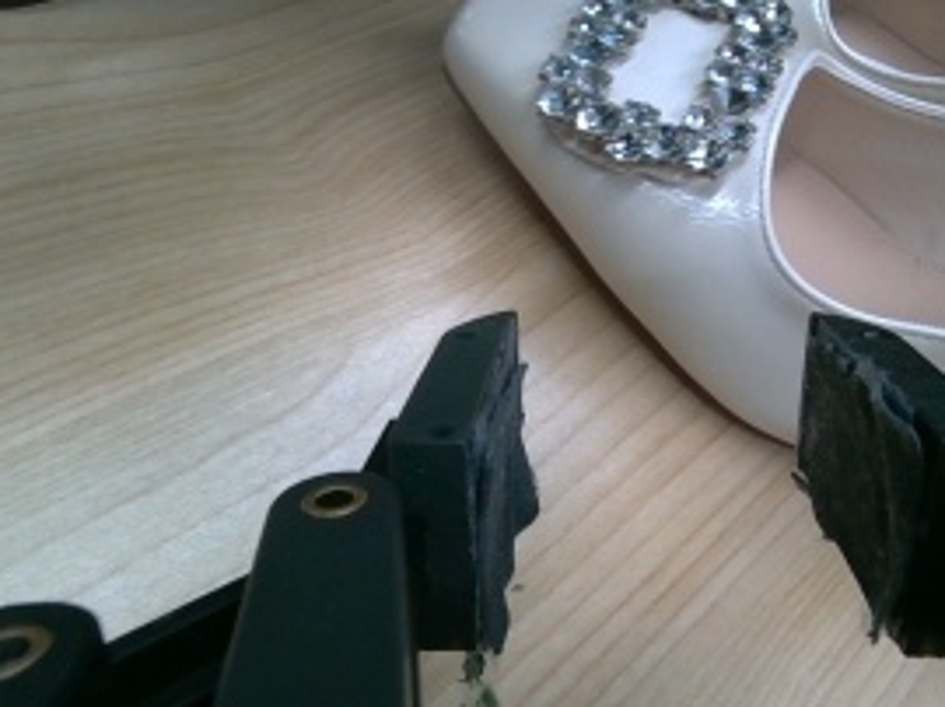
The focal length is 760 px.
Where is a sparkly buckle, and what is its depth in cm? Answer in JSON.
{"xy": [621, 134], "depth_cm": 13.9}
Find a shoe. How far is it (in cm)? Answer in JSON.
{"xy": [883, 211], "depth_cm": 18.4}
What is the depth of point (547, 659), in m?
0.13
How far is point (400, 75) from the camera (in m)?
0.18
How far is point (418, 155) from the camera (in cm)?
16.8
